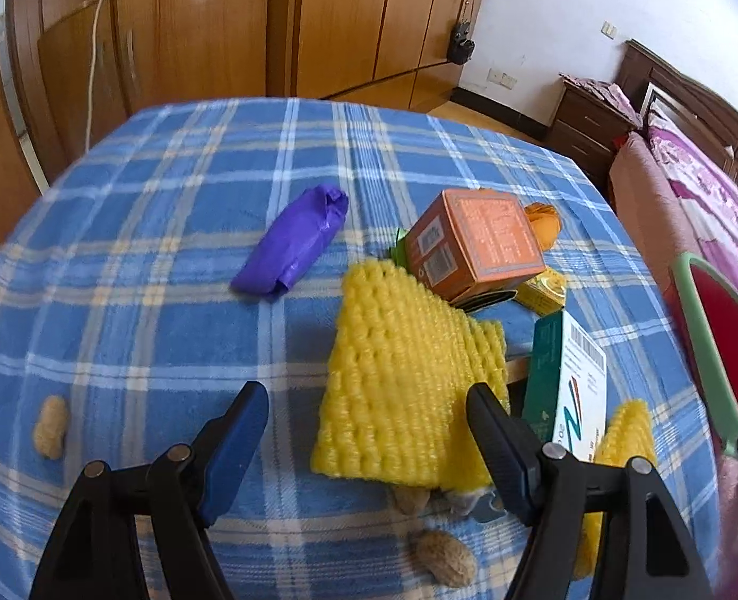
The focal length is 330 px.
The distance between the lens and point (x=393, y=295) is 11.8 centimeters.
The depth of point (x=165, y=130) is 24.8 centimeters.
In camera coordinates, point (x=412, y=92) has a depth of 126.1 centimeters.
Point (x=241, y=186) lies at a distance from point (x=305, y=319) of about 11.8 centimeters.
